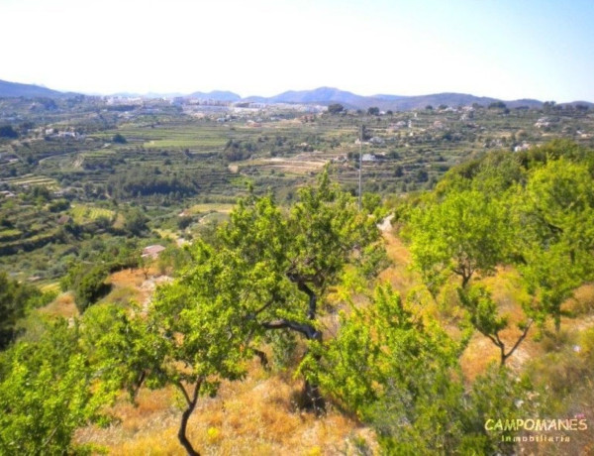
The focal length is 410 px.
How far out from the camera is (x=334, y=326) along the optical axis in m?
13.7

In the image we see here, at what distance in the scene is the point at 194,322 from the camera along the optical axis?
6.83 m

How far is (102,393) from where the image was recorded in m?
6.33

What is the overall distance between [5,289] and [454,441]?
1268 inches

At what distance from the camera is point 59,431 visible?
5512 millimetres

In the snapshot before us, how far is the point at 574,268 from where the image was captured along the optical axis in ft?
31.0

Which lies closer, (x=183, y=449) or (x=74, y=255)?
(x=183, y=449)

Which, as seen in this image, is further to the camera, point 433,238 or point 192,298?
point 433,238

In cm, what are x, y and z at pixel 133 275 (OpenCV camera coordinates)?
(-1438, 413, 3625)

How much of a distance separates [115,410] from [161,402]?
1.29 meters

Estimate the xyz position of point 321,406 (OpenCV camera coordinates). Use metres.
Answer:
(0.60, 4.45, 10.28)

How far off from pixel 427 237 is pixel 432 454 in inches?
350

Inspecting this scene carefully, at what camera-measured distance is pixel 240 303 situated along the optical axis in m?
7.71

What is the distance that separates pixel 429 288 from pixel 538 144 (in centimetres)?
8043

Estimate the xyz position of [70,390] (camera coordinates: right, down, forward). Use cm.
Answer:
(-331, 237, 605)

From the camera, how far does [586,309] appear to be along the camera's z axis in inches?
518

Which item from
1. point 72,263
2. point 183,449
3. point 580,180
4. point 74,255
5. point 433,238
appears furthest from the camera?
point 74,255

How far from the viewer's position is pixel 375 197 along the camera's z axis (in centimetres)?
1166

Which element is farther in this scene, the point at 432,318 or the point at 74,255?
the point at 74,255

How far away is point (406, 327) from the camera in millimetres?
7703

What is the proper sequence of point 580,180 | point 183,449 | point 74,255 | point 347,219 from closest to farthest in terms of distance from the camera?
1. point 183,449
2. point 347,219
3. point 580,180
4. point 74,255

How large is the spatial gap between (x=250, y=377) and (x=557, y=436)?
854 centimetres

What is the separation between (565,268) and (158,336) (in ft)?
29.4
